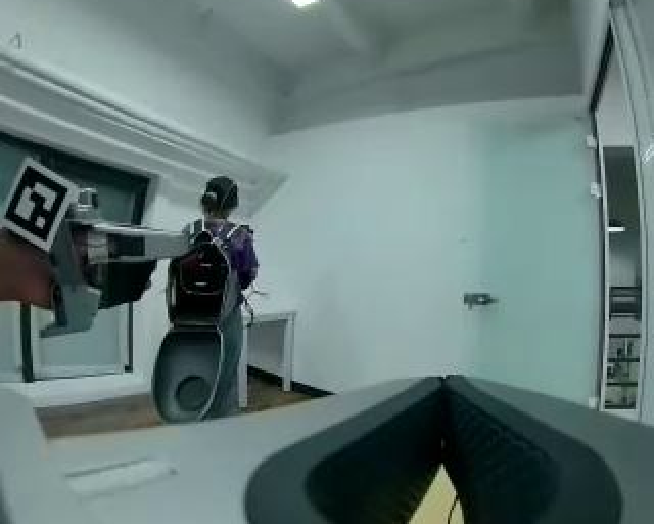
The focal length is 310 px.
### Does the camera see pixel (301, 72) at a greater distance than pixel (548, 80)? True or false?
True

### Does the camera see pixel (219, 58) at a greater distance than pixel (428, 265)? True or false?
True

### Does the camera see pixel (283, 332) at a greater distance than pixel (479, 160)? True or false?
True

### What's the camera depth reading for pixel (366, 170)? In m, please. Use a full sentence.
The estimated depth of pixel (366, 170) from the camera is 2.51 meters.

### Estimate, in the real 3D scene, the distance from pixel (366, 170) to pixel (479, 160). In m, please. Use a full sentence.
Taking depth into account, pixel (366, 170) and pixel (479, 160) are 0.95 meters apart.

### Give me the direct distance from pixel (428, 265) to pixel (219, 58). In m, please. Use a full sentence.
Going straight from pixel (428, 265) to pixel (219, 58) covers 2.73 meters.

